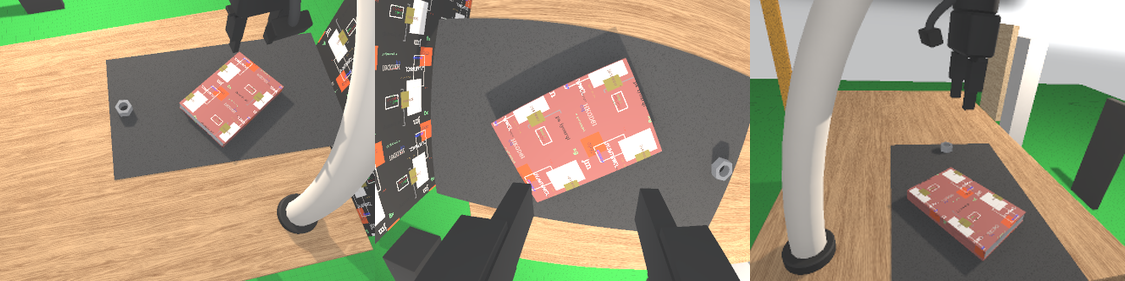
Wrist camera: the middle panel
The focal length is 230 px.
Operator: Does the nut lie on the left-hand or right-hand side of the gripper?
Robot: Right
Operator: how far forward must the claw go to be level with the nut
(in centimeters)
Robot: 26 cm
